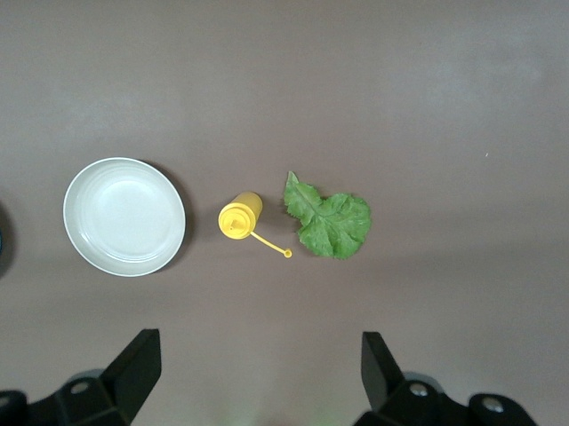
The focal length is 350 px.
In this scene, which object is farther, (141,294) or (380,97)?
(141,294)

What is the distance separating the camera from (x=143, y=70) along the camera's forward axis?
532 mm

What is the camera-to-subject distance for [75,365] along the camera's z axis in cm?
63.4

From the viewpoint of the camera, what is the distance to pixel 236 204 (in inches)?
17.11

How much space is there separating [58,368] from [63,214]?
30.8 cm

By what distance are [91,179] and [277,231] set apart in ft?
1.032

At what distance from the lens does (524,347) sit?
2.049 ft

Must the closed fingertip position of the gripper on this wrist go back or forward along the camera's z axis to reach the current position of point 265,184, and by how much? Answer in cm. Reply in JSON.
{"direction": "forward", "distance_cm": 40.4}

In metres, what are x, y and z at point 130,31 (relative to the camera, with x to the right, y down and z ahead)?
(-0.239, -0.280, 0.520)

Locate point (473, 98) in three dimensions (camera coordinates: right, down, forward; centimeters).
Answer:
(29.5, -18.3, 54.0)

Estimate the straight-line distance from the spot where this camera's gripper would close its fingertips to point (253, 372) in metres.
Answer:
0.531

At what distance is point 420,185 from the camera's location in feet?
1.860

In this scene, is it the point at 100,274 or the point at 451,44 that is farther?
the point at 100,274

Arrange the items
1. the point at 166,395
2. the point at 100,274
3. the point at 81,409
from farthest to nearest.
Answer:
the point at 166,395
the point at 100,274
the point at 81,409

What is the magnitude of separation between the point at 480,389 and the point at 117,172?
0.758 meters

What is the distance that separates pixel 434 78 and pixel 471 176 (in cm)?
17.0

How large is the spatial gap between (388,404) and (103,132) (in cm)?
58.7

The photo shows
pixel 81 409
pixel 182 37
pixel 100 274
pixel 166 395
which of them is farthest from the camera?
pixel 166 395

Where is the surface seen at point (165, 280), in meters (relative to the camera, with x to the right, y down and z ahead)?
(-0.212, 0.117, 0.601)

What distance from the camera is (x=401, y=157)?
0.558 metres

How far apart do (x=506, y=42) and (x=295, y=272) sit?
494mm

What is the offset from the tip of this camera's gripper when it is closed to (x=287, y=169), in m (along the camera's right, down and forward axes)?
(0.012, -0.134, 0.399)

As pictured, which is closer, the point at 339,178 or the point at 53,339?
the point at 339,178

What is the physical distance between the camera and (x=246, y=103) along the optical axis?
0.542 metres

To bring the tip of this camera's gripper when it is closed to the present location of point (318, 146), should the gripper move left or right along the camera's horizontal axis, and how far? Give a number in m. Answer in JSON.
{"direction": "right", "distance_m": 0.062}

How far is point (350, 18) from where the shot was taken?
0.517 m

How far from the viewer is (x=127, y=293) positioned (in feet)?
1.989
